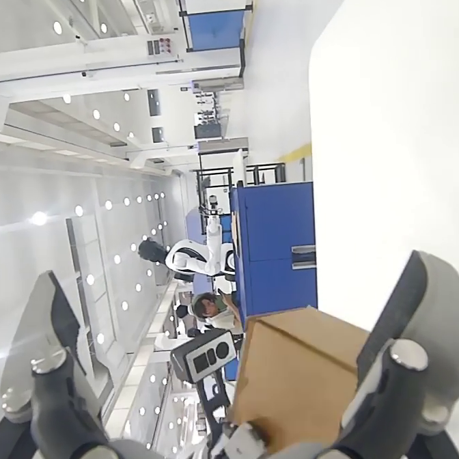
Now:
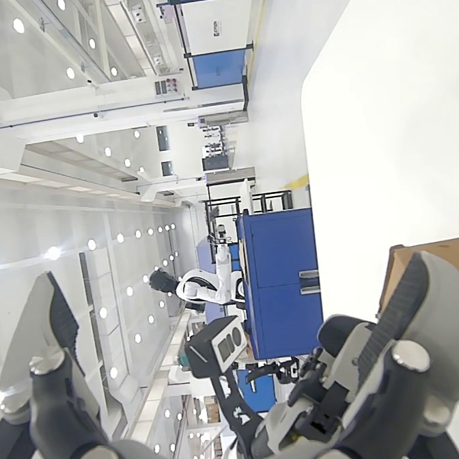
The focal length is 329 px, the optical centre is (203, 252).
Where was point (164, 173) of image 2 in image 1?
[154, 140]
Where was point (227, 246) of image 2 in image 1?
[219, 217]
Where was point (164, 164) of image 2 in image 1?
[155, 130]
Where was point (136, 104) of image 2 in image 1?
[127, 65]
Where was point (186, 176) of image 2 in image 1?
[177, 144]
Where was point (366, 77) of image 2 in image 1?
[386, 46]
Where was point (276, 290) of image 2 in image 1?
[267, 264]
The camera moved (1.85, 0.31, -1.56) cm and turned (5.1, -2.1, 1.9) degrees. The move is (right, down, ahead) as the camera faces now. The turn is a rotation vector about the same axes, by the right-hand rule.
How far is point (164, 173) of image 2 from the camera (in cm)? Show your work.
In image 1: (154, 140)
Lens distortion: small
With the camera's turn undone = (154, 140) rotated by (-5.1, 2.1, -1.9) degrees = (164, 174)
Disparity in y = 174 - 173 = 1 px, too small to triangulate
Estimated depth ≈ 608.2 cm
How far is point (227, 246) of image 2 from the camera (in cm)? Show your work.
In image 1: (219, 217)
Lens distortion: small
With the camera's turn undone = (219, 217) rotated by (-5.1, 2.1, -1.9) degrees = (230, 246)
Disparity in x = 230 - 227 = 3 px, too small to triangulate
Estimated depth ≈ 222.6 cm
